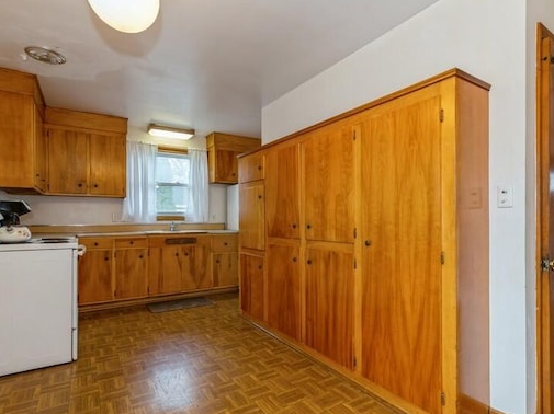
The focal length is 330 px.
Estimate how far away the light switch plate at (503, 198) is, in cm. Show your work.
Opposite edges: (504, 185), (504, 208)
Real size ~ 11.8 cm
Apparent size = 208 - 185 = 23 px
Distance = focal length * real size / apparent size = 330 * 11.8 / 23 = 169.3 cm
